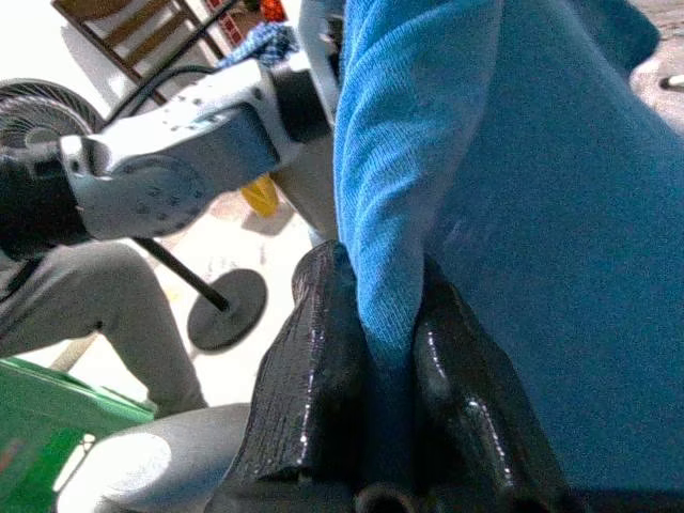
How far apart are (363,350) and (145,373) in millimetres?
838

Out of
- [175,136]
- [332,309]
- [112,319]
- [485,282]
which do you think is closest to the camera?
[332,309]

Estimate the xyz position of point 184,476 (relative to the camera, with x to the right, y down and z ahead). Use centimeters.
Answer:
(-12.1, 17.3, 33.3)

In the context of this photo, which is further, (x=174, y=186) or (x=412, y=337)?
(x=174, y=186)

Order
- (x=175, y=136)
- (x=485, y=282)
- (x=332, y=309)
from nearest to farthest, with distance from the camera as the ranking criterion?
(x=332, y=309) → (x=485, y=282) → (x=175, y=136)

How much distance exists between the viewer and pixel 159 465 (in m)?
0.331

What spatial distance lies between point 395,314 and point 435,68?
0.160 ft

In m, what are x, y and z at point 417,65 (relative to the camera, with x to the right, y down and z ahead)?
(0.015, -0.036, 0.083)

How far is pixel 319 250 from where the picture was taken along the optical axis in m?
0.087

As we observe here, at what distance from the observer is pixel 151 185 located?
23.6 centimetres

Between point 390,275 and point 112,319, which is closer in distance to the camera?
point 390,275

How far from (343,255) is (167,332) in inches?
31.03

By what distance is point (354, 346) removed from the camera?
64mm

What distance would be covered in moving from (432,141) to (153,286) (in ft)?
2.479

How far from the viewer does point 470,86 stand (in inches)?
3.38

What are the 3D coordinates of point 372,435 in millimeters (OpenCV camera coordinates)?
(5, 28, 65)

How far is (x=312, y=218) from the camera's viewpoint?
2.789 ft

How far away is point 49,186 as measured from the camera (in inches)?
8.93

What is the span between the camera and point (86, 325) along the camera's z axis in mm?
667

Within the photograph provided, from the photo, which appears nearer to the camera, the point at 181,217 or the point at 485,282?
the point at 485,282

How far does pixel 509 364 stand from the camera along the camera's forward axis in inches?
2.52

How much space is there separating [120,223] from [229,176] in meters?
0.067
